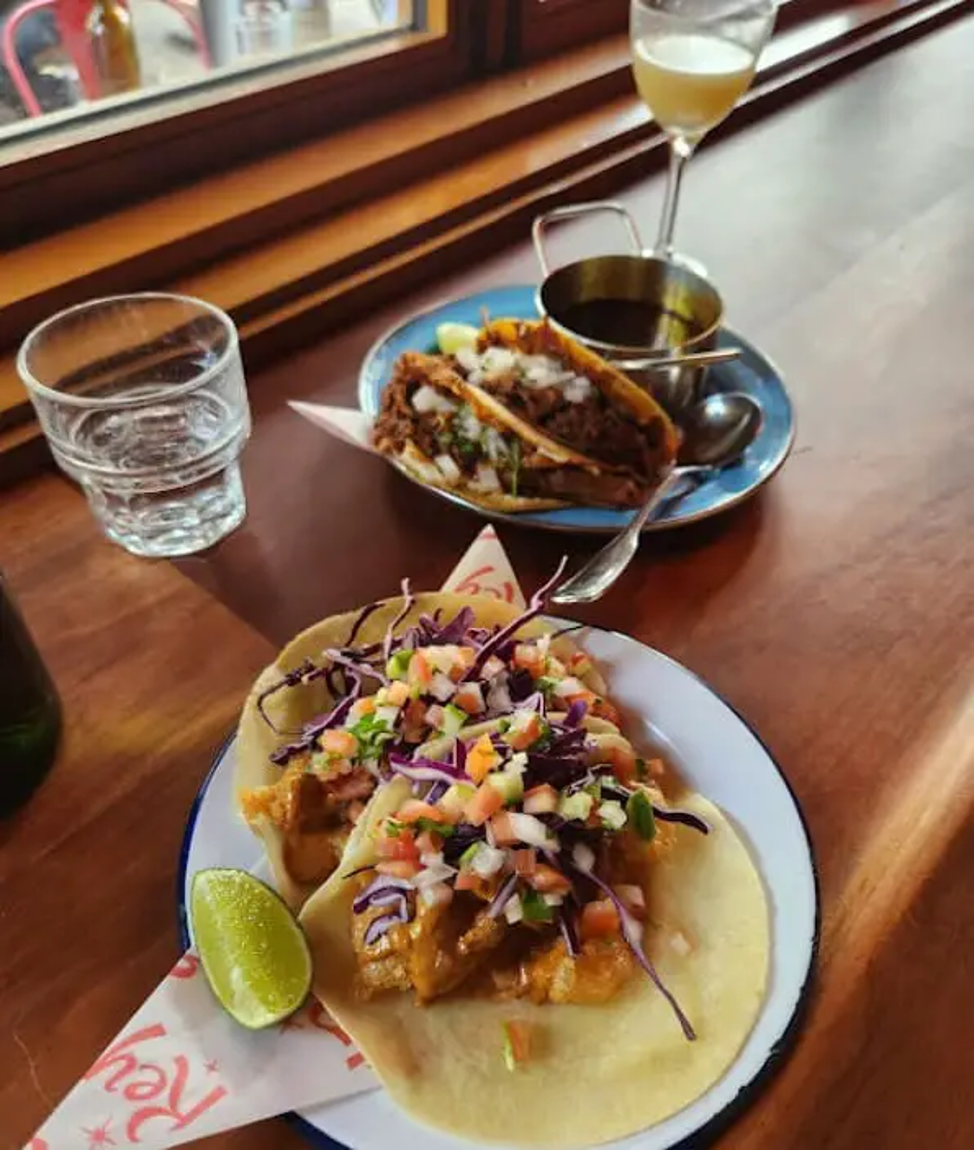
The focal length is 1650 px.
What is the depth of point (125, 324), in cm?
65.9
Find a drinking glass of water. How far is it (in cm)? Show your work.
Pixel: (144, 414)
Endpoints: (95, 300), (203, 548)
Size in pixels = √((203 - 95)² + (548 - 300)²) = 270 px
True size ≈ 10.6 cm
Distance from the camera = focal length × true size / size in pixels = 1650 × 10.6 / 270 = 64.8 cm
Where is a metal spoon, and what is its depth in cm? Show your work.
Pixel: (707, 457)
Endpoints: (567, 604), (750, 398)
Size in pixels = √((750 - 567)² + (604 - 398)²) = 276 px
True size ≈ 11.2 cm
Distance from the camera = focal length × true size / size in pixels = 1650 × 11.2 / 276 = 67.0 cm
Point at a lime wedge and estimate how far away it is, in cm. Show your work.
Pixel: (249, 947)
Endpoints: (213, 869), (282, 1019)
Size in pixels = √((282 - 213)² + (1019 - 869)²) = 165 px
True size ≈ 5.0 cm
Distance from the camera = focal length × true size / size in pixels = 1650 × 5.0 / 165 = 50.0 cm
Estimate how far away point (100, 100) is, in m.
0.762
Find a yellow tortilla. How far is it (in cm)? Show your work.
Pixel: (323, 700)
Endpoints: (234, 786), (487, 596)
Size in pixels = √((487 - 234)² + (786 - 596)²) = 316 px
True size ≈ 10.8 cm
Distance from the camera = focal length × true size / size in pixels = 1650 × 10.8 / 316 = 56.4 cm
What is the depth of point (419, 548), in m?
0.644
